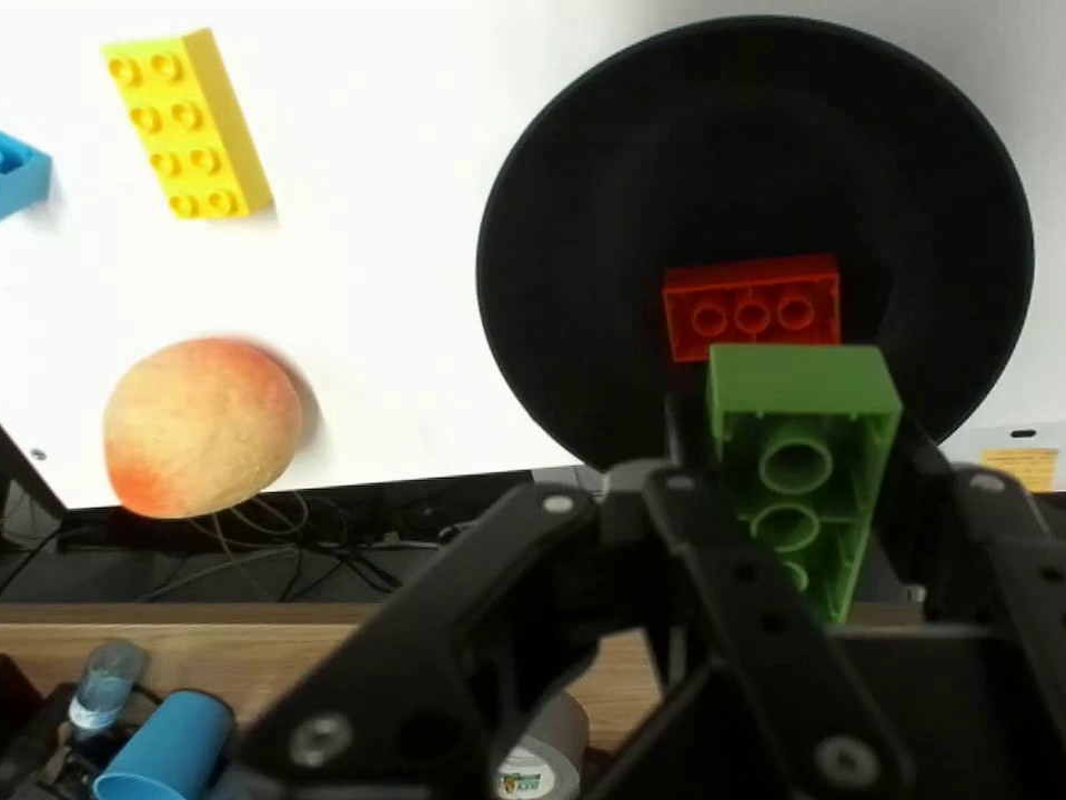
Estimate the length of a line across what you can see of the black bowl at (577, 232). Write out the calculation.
Actual size ≈ 16.4 cm
Edges: (477, 261), (1028, 210)
Apparent size = √((1028 − 477)² + (261 − 210)²) = 553 px
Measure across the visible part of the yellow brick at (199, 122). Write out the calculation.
Actual size ≈ 3.7 cm
Edges: (142, 144), (240, 107)
Apparent size = √((240 − 142)² + (144 − 107)²) = 105 px
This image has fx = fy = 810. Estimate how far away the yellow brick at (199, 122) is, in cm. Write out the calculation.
Distance from the camera = focal length × actual size / apparent size = 810 × 3.7 / 105 = 28.5 cm
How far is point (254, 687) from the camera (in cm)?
68.8
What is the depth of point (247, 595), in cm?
163.6
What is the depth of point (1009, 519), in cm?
11.8
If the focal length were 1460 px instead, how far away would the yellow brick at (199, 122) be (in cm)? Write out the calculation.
Distance from the camera = focal length × actual size / apparent size = 1460 × 3.7 / 105 = 51.4 cm
